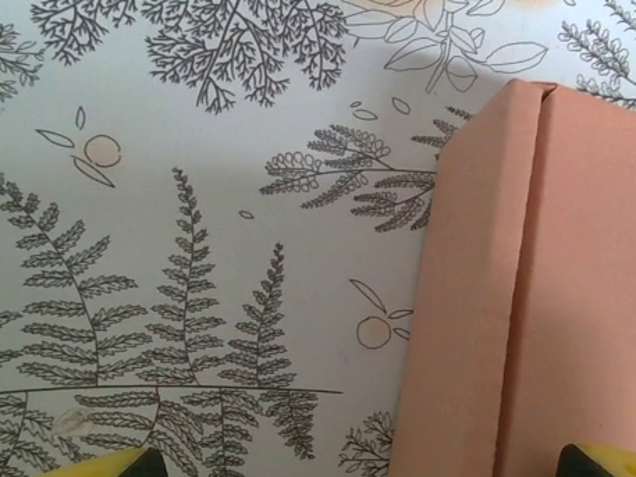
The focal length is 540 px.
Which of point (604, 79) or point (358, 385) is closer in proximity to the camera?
point (358, 385)

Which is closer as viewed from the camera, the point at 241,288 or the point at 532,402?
the point at 532,402

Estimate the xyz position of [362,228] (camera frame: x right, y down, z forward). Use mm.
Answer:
(11, -2, 133)

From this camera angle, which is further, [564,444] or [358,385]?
[358,385]

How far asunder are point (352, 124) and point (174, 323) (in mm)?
64

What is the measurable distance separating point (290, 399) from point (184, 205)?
0.050 m

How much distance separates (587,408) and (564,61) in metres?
0.103

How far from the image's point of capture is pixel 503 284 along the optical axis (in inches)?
3.91

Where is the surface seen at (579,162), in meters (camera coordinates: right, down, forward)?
(0.052, -0.015, 0.105)

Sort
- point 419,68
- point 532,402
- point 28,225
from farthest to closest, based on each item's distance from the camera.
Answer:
1. point 419,68
2. point 28,225
3. point 532,402

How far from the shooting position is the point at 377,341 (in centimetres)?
12.9

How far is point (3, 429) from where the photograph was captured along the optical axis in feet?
0.358

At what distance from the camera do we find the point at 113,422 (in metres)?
0.114

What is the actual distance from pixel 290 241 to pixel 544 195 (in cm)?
5.7

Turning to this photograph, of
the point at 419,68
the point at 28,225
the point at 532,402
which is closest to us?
the point at 532,402

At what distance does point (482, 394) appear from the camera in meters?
0.095

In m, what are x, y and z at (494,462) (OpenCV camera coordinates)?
(0.032, 0.041, 0.094)

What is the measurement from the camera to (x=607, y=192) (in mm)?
105

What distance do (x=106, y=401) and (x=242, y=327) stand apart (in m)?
0.032

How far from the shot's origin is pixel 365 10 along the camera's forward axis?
0.468 ft

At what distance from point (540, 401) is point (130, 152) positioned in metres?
0.100

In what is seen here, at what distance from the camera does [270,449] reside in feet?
0.392

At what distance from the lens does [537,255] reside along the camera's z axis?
100 mm
